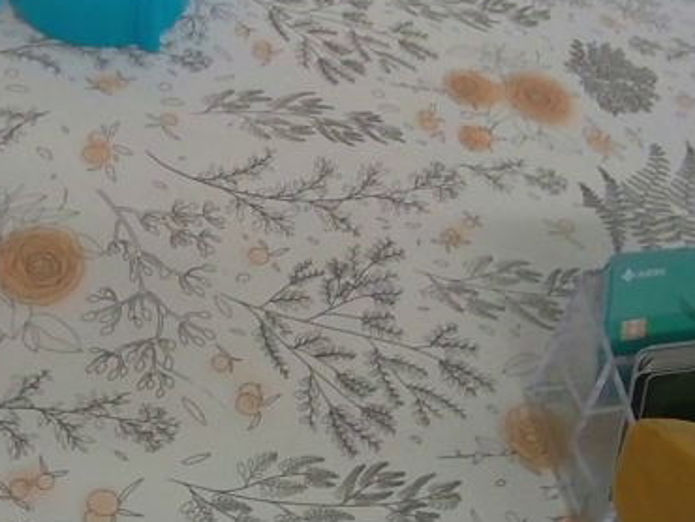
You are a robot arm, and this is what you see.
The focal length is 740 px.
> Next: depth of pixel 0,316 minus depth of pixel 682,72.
-19.5 cm.
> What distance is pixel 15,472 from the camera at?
26.5 cm.
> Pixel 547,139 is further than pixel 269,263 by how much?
8.7 cm.
